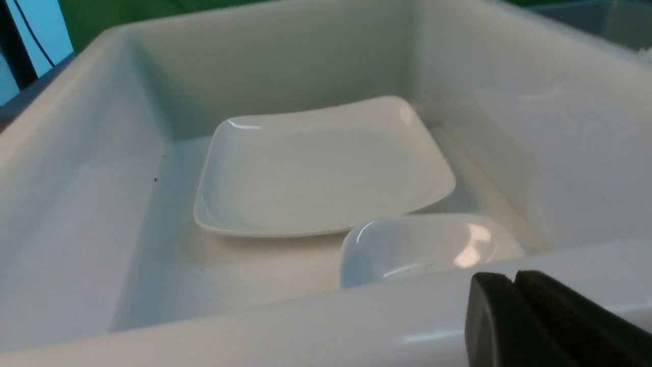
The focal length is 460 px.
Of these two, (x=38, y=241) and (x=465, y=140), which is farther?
(x=465, y=140)

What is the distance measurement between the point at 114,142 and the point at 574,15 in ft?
1.894

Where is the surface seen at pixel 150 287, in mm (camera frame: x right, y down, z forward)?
(-140, 78, 364)

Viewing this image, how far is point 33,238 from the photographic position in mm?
275

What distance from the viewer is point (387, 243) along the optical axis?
325mm

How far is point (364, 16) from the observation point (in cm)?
55.6

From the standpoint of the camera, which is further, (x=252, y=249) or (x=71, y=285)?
(x=252, y=249)

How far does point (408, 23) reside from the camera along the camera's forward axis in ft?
1.859

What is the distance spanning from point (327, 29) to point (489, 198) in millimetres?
286

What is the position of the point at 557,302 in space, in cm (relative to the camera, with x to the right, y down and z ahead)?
(4.6, 2.3, 9.3)

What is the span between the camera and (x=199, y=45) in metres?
0.549

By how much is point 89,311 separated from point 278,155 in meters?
0.259

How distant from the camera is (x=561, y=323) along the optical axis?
9.1cm

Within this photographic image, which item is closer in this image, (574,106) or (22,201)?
(22,201)

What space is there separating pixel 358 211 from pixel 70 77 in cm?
26.9

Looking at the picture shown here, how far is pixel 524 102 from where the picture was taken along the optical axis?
1.283 ft

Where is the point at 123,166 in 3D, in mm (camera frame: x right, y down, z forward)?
(-190, -21, 429)

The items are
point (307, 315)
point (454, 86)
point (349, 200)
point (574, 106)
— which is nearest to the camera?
point (307, 315)

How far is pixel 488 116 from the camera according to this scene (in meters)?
0.450

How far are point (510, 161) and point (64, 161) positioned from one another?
1.207ft

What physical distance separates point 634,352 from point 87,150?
0.384 meters

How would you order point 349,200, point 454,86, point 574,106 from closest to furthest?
point 574,106
point 349,200
point 454,86

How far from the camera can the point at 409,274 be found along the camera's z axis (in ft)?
1.050
